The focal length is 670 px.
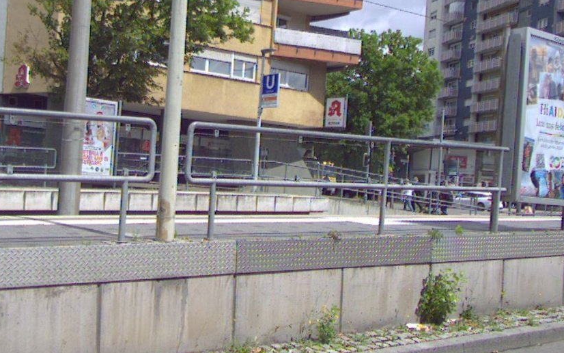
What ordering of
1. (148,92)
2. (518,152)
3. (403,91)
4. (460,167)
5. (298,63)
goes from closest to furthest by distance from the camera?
(518,152)
(148,92)
(298,63)
(403,91)
(460,167)

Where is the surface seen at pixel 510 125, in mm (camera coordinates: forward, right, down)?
(8008, 2454, -539)

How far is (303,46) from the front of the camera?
34.6 m

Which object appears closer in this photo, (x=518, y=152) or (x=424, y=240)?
(x=424, y=240)

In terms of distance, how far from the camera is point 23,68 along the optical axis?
27.6m

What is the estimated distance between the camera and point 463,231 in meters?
7.44

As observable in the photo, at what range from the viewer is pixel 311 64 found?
35856mm

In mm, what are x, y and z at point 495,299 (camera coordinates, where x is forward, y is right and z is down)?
(7732, 2224, 1271)

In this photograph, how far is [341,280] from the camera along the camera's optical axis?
245 inches

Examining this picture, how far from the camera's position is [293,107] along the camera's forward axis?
35.2 metres

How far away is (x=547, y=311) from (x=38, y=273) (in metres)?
5.71

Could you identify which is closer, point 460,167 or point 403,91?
point 403,91

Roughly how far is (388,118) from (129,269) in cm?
3829

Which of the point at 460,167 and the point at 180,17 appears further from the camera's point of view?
the point at 460,167

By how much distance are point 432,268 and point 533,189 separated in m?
1.99

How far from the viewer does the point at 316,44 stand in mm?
34981

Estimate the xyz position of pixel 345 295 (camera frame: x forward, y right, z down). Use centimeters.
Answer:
(623, 54, 103)

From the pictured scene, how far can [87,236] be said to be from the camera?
15.9ft

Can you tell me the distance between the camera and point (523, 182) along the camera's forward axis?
817 centimetres

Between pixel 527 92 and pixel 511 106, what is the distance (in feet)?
0.85

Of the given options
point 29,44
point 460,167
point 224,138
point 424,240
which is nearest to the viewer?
point 424,240

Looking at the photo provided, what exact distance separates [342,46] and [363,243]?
1184 inches

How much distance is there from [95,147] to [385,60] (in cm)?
3070
